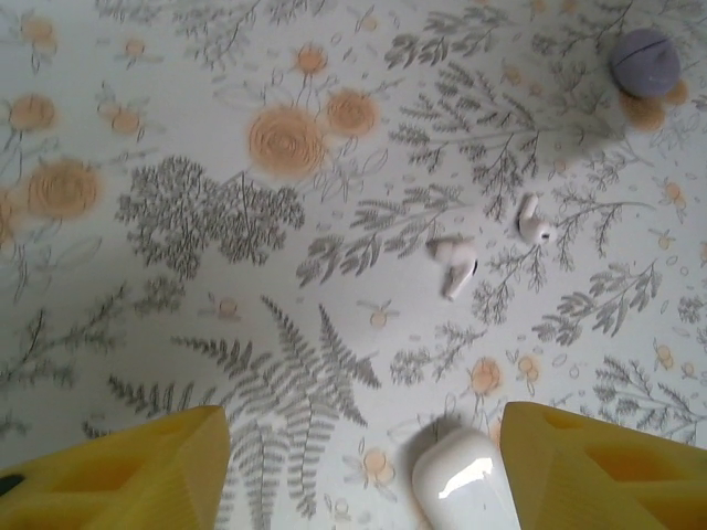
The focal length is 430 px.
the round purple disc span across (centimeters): 4.7
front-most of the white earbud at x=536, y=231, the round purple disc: white earbud
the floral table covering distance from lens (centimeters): 21.5
